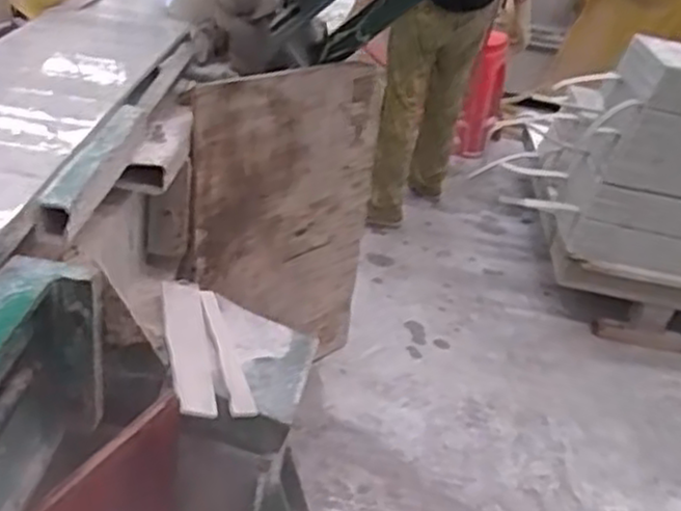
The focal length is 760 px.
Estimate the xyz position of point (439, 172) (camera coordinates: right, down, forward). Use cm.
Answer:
(34.7, -29.1, 273.1)

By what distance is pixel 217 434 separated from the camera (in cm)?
120.8

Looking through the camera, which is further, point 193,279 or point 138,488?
point 193,279

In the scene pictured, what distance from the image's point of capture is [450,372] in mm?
1936

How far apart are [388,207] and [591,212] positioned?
644 millimetres

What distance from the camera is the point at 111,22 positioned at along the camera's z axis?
1630 millimetres

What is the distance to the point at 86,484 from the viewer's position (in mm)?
987

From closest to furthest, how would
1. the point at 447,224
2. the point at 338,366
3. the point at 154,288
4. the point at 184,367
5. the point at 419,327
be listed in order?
the point at 184,367
the point at 154,288
the point at 338,366
the point at 419,327
the point at 447,224

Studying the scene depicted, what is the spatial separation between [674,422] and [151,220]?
52.98 inches

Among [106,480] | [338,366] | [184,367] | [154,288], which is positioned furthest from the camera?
[338,366]

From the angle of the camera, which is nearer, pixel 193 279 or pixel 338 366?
pixel 193 279

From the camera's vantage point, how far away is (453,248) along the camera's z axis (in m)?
2.529

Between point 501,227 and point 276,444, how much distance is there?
1618 mm

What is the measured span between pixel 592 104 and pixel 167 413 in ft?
5.721

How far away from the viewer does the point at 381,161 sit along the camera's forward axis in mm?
2355

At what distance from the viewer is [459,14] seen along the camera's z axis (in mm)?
2284

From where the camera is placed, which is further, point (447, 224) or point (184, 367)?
point (447, 224)

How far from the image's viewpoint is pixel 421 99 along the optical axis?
2.510 meters

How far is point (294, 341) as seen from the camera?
1.414 meters

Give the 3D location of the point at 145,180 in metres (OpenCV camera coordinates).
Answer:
(-0.306, -0.118, 1.179)

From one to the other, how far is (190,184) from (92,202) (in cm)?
38.0

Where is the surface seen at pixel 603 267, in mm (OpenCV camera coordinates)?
(708, 33, 2126)

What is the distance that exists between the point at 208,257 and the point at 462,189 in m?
1.565
